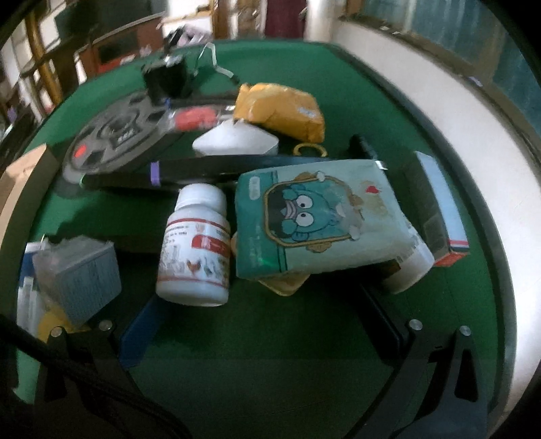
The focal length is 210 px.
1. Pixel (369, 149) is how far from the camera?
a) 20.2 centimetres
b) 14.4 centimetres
b
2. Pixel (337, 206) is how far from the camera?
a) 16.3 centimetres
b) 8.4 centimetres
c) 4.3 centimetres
b
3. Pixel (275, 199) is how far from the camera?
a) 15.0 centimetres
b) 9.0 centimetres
b
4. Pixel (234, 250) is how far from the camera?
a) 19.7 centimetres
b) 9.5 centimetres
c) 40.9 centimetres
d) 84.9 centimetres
b
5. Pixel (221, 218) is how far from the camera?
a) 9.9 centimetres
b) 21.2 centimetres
a
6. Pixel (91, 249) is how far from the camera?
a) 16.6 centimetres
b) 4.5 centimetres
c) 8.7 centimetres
c
